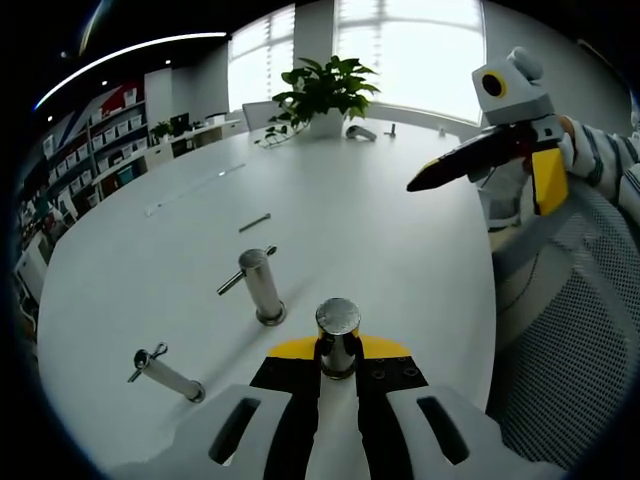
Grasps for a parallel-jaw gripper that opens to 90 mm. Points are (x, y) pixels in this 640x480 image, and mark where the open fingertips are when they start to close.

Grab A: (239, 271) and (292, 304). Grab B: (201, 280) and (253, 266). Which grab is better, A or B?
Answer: A

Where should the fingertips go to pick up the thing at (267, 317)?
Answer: [[223, 324], [290, 266]]

